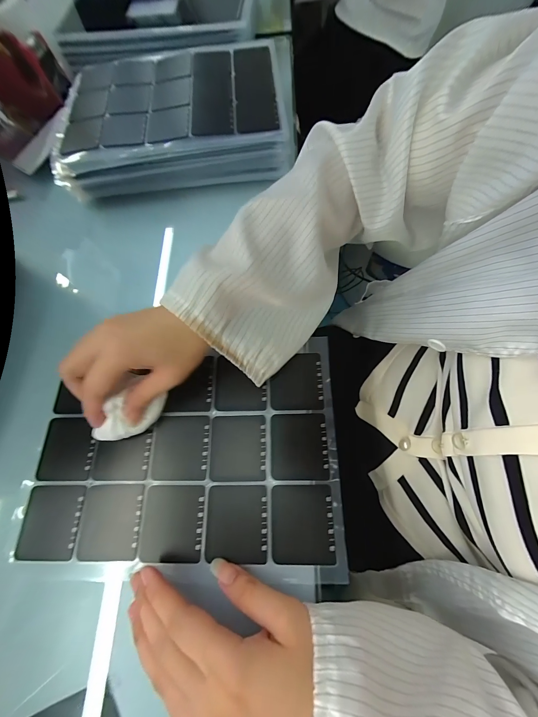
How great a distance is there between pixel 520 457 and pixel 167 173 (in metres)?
0.446

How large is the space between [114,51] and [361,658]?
77.9 centimetres

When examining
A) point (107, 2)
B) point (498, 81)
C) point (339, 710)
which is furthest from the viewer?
point (107, 2)

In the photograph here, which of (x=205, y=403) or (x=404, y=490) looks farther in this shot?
(x=404, y=490)

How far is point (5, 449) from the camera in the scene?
0.324 metres

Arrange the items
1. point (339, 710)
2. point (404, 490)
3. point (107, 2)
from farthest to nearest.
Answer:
point (107, 2) > point (404, 490) > point (339, 710)

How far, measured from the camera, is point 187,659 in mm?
164

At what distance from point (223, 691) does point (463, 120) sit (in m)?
0.379

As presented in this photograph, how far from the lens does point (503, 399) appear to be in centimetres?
21.1

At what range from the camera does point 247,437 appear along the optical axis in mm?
246

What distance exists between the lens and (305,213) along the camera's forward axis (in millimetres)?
229

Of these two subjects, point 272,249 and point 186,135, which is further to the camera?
point 186,135

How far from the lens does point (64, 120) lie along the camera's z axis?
354 mm

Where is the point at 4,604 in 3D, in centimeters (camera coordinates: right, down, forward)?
(-27.3, 25.4, 28.3)

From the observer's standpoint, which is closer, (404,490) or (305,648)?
(305,648)

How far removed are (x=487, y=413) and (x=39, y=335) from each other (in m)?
0.542

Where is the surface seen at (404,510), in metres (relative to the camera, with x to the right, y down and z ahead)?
(0.152, 0.170, 0.308)

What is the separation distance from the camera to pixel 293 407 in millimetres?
253

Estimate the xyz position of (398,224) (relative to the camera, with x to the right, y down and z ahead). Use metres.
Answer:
(0.122, -0.125, 0.258)

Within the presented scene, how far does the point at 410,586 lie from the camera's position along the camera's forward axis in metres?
0.315

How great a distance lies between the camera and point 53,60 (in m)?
0.404

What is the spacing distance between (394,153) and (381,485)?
0.338m

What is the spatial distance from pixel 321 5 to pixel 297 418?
205.0cm
